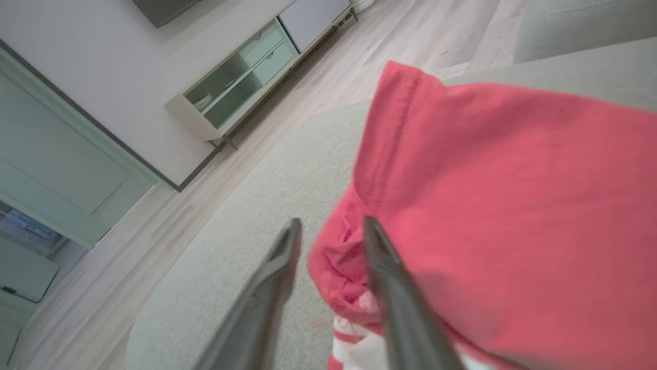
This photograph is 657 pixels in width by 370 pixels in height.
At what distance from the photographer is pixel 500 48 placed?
926mm

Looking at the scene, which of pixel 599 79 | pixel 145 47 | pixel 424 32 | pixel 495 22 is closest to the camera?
pixel 599 79

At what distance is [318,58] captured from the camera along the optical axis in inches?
93.44

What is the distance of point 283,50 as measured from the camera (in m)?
2.027

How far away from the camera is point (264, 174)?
38.3 centimetres

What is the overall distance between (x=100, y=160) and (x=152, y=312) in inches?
100.80

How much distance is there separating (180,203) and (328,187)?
1901 mm

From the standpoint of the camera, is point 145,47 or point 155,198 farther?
point 155,198

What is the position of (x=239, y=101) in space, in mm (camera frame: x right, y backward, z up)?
(-701, -1974, 817)

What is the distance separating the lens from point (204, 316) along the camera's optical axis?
239 mm

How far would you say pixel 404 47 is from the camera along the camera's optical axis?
1436mm

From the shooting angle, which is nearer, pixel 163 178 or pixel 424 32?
pixel 424 32

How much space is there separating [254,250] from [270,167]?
0.555 ft

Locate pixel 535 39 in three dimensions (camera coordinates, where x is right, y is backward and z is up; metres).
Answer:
(0.310, -0.364, 0.250)

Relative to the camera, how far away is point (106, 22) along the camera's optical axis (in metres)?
1.528

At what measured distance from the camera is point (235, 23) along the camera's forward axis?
6.833 ft

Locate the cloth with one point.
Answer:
(513, 205)

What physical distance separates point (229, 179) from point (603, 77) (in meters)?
1.649
